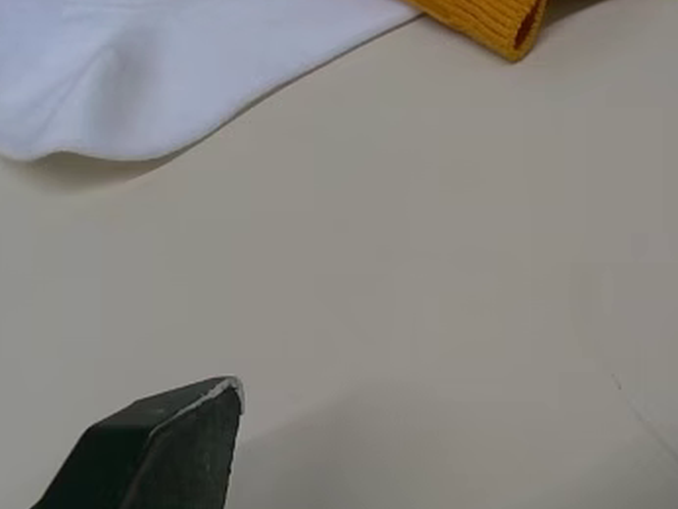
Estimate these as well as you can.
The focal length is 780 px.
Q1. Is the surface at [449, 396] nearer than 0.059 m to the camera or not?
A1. no

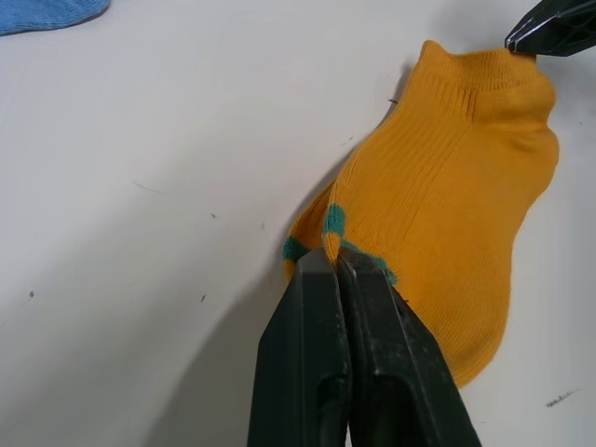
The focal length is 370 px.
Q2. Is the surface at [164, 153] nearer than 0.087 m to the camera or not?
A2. no

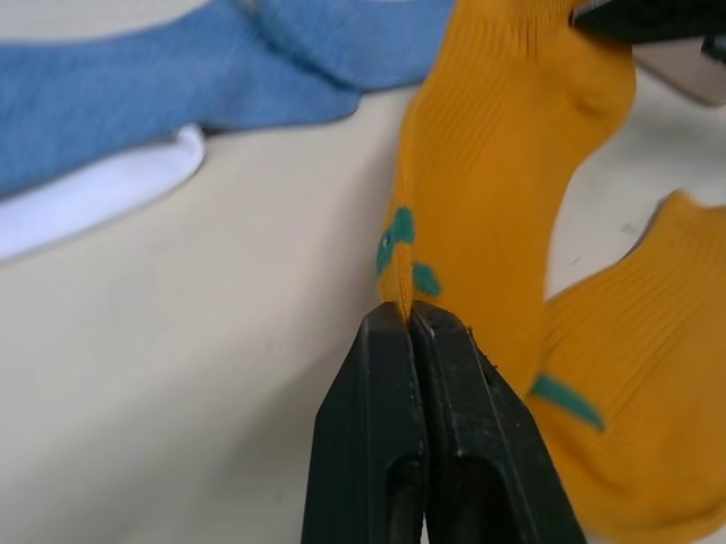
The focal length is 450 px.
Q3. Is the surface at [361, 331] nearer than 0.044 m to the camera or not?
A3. no

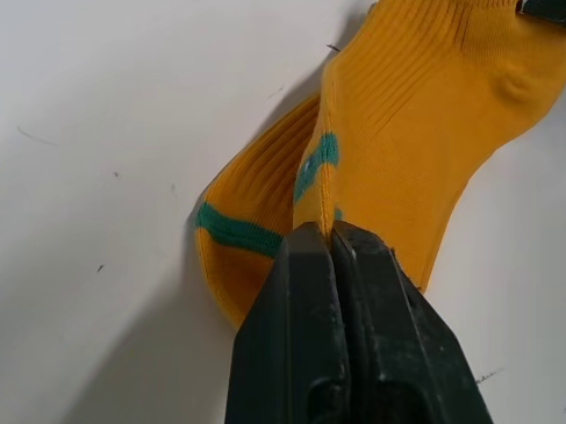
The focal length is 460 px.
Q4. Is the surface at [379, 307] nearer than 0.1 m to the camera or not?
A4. yes

